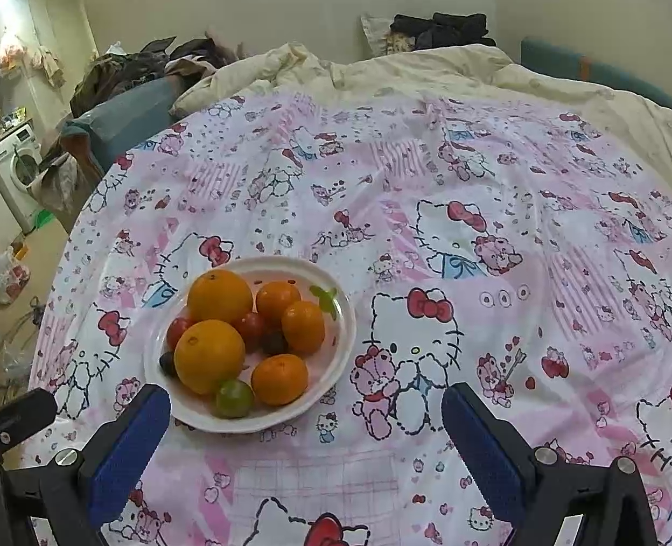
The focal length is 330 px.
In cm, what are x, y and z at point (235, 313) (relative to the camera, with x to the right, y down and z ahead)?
(-9.1, 3.6, 29.0)

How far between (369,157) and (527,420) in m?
0.437

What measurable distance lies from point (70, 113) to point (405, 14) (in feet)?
4.884

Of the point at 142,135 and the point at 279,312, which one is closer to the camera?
the point at 279,312

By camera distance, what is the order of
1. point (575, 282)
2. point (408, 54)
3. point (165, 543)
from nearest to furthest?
1. point (165, 543)
2. point (575, 282)
3. point (408, 54)

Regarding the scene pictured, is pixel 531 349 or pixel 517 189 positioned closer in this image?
pixel 531 349

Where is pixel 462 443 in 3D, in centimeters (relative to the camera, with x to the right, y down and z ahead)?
(4.2, 5.3, 9.1)

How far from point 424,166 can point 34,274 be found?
2021 mm

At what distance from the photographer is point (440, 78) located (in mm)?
1003

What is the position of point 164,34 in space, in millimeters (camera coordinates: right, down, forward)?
(-772, -1160, 1119)

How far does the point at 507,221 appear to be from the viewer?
367 millimetres

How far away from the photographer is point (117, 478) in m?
0.060

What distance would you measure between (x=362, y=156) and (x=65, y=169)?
737 millimetres

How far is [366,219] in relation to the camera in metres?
0.410

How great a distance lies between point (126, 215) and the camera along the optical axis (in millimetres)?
445

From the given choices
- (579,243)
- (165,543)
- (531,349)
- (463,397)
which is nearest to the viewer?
(463,397)

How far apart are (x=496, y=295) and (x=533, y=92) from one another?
0.926 metres

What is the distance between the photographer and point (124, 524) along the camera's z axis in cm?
16.0

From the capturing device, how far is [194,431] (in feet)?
0.753

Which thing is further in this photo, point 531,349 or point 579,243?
point 579,243

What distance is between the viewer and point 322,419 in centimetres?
22.9

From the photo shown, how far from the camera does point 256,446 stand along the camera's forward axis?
0.220 m

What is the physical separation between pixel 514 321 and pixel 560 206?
0.224 meters
